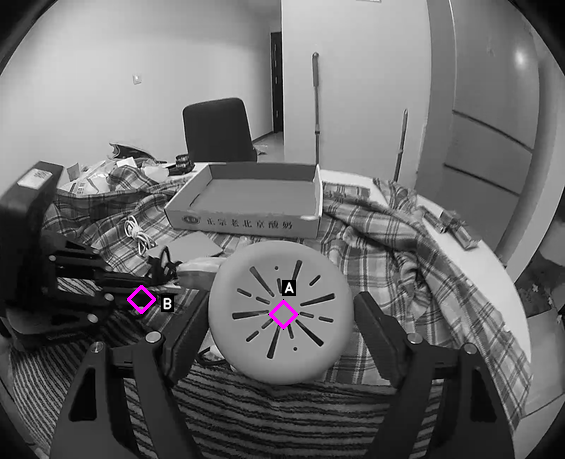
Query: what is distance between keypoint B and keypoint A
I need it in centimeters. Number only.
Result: 13.6
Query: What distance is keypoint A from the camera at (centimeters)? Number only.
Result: 10.4
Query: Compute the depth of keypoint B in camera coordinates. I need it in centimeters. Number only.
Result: 15.6
